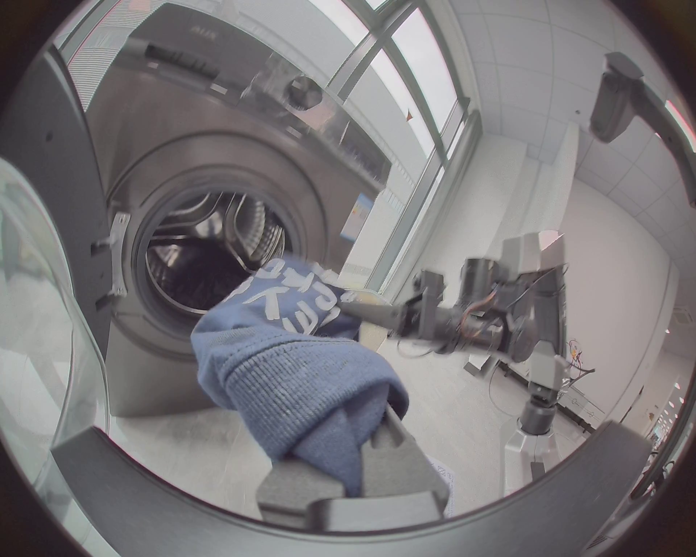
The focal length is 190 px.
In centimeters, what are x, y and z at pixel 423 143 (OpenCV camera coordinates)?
(82.9, -146.2, 169.6)

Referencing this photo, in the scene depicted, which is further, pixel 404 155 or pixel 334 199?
pixel 404 155

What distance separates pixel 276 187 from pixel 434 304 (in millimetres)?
306

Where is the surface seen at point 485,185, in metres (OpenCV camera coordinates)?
(1.782, -1.198, 1.945)

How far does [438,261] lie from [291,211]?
235.3cm

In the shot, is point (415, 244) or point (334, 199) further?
point (415, 244)

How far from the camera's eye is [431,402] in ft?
2.979

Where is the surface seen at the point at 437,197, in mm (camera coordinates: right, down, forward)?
(1106, -997, 2077)

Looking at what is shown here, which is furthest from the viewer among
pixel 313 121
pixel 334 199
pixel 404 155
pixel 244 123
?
pixel 404 155

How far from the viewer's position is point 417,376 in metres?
1.104

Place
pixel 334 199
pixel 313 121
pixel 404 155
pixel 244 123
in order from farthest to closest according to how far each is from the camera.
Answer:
pixel 404 155 → pixel 334 199 → pixel 313 121 → pixel 244 123

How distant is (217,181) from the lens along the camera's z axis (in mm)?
226

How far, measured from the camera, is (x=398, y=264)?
2266 millimetres

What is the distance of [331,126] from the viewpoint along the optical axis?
0.280m

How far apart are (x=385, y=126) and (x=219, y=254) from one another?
1.537 metres

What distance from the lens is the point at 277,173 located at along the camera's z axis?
0.285m

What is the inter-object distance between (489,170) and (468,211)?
66.1 cm

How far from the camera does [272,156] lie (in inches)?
10.27

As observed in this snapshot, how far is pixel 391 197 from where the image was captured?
1.816 m

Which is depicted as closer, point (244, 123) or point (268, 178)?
point (244, 123)

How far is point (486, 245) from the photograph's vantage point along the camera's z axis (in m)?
1.974

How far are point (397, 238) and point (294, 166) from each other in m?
1.987

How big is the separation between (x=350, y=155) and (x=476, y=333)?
37.2 cm
